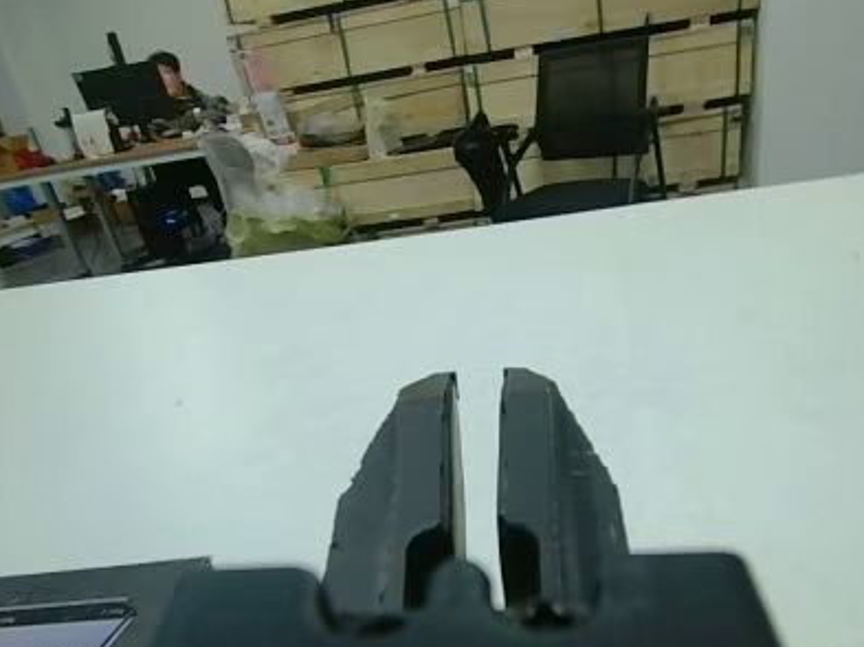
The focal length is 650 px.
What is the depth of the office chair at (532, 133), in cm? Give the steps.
True size ≈ 67.4 cm
Endpoints: (455, 144), (655, 117)
Size in the image = √((655 − 455)² + (144 − 117)²) = 202 px
Distance from the camera = focal length × true size / size in the image = 650 × 67.4 / 202 = 216.9 cm
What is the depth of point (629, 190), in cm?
215.0
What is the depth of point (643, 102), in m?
2.172
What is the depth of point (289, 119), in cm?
281.2
